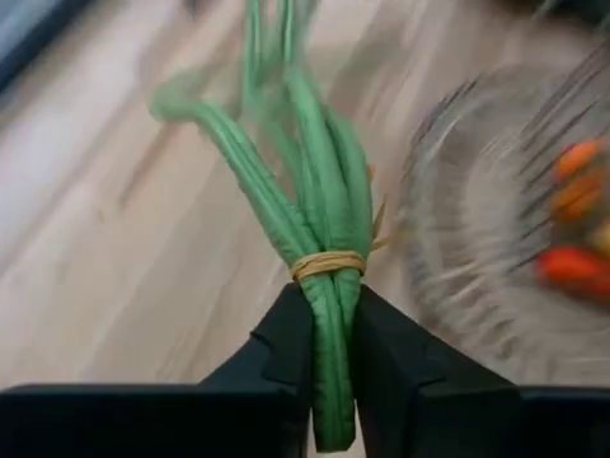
**Is pixel (420,243) nearer to the camera than pixel (542,37), or the other way round?**
pixel (420,243)

**How far does pixel (183,274) lie from the point of view of this shot? (in inches) Round it. Write numbers in words.**
thirteen inches

**When you look at this picture and think about how far things are from the camera, which would you say is nearer, pixel (195,225) or pixel (253,28)?**
pixel (195,225)

**How far is pixel (420,243) to pixel (253,28)? (in inches) Round it. Write numbers in words.**
eleven inches

